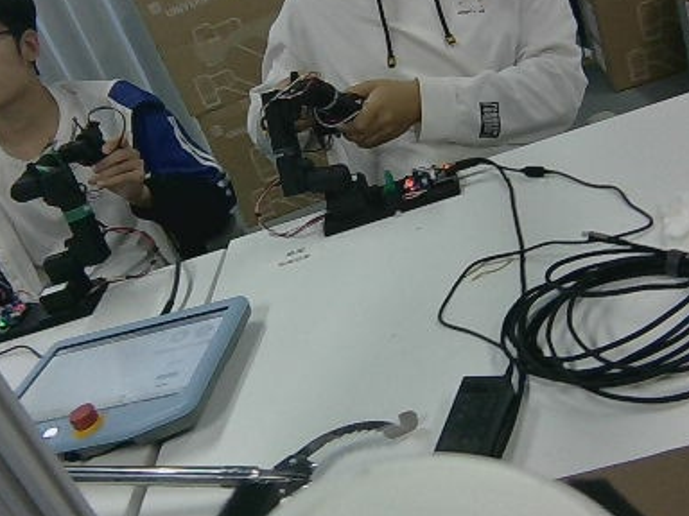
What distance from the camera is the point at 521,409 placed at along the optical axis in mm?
728

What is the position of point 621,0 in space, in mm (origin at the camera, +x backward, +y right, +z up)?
(-2784, 943, 876)

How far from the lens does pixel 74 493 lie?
0.561 m

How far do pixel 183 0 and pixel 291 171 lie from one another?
1832mm

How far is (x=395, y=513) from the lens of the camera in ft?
0.421

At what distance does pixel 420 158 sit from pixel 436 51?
191mm

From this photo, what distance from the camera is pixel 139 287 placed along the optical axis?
48.11 inches

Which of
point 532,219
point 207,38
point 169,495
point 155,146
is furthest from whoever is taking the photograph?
point 207,38

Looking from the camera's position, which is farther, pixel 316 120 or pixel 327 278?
pixel 316 120

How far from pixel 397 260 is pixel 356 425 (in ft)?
0.977

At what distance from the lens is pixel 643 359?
71.1 cm

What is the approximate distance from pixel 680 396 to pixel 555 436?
0.343ft

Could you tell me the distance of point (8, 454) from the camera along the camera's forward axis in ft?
1.707

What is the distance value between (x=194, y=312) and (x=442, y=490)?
909 millimetres

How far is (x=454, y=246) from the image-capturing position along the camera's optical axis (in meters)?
1.003

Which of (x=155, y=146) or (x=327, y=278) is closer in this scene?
(x=327, y=278)

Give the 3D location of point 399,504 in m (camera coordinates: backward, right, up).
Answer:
(-0.130, 0.008, -0.038)

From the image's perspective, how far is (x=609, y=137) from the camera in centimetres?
109.5

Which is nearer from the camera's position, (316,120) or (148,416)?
(148,416)

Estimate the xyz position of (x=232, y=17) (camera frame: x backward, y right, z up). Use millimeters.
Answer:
(-2800, -380, 818)

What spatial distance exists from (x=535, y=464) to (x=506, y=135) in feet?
2.541

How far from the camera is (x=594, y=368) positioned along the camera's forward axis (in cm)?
72.2

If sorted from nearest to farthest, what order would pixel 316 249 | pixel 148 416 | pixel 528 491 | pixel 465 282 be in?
1. pixel 528 491
2. pixel 148 416
3. pixel 465 282
4. pixel 316 249
